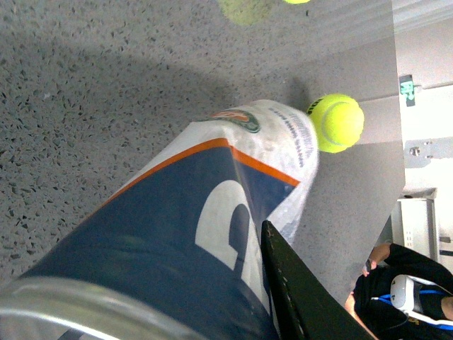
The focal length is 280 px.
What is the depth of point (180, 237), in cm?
6.7
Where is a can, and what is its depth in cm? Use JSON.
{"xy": [164, 263], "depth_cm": 6.3}
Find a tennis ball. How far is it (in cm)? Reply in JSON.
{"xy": [337, 117], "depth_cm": 30.4}
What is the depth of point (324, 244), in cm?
38.9
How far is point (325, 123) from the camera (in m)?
0.31
